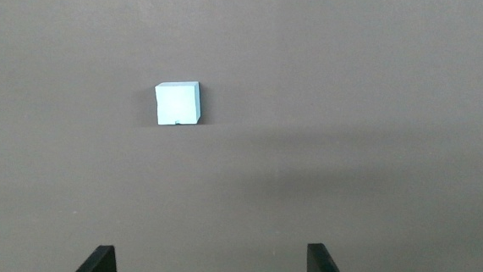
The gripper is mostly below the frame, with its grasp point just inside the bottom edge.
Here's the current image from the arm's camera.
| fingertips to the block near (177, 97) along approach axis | 34.3 centimetres |
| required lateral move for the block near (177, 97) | left |
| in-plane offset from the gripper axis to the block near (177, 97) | left: 7.6 centimetres; up: 9.9 centimetres |
